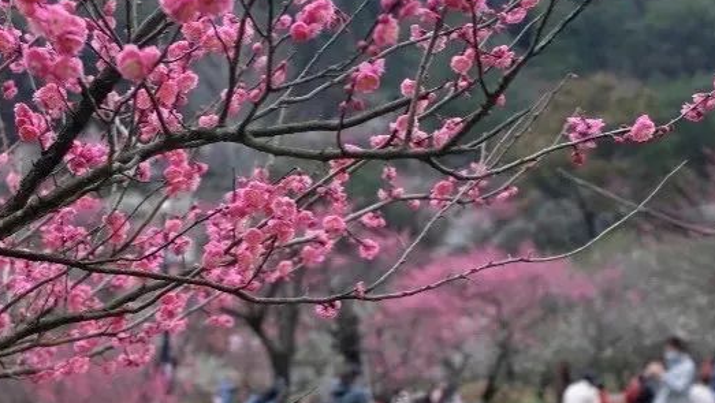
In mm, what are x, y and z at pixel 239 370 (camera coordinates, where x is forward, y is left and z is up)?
(19143, 1656, -2385)

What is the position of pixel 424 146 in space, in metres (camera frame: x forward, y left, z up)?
(2.49, -0.12, 0.10)

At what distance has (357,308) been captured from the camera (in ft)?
59.2

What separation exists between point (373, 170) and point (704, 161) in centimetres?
670

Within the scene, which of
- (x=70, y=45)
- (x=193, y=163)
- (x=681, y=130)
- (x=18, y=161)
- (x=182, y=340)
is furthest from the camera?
(x=681, y=130)

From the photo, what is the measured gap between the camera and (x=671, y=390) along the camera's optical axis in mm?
10614

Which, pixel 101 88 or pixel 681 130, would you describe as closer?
pixel 101 88

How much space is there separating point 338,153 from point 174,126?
0.44 m

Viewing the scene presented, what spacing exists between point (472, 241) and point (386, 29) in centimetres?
2005

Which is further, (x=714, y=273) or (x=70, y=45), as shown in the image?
(x=714, y=273)

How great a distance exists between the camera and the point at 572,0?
609 inches

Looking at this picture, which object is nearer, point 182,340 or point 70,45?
point 70,45

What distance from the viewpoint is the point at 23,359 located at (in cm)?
401

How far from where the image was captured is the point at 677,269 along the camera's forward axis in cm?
1823

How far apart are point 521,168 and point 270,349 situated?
11.4 m

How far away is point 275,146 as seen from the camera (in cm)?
232

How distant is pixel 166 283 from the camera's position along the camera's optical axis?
264cm

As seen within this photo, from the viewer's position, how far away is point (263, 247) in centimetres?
280

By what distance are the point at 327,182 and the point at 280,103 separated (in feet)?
1.37

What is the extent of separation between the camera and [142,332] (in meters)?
3.68

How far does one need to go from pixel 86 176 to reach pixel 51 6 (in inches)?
11.5

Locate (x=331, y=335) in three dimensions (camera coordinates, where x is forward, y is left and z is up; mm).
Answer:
(16834, 321, -1655)

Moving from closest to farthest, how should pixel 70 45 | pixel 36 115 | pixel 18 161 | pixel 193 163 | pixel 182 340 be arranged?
pixel 70 45 < pixel 36 115 < pixel 193 163 < pixel 18 161 < pixel 182 340
